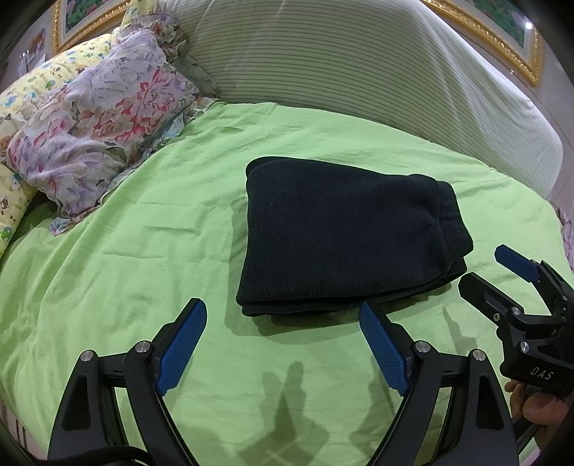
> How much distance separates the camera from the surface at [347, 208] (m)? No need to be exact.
Roughly 0.20 meters
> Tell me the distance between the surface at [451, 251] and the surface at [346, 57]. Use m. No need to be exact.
Roughly 0.40 meters
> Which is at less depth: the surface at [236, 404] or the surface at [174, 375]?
The surface at [174, 375]
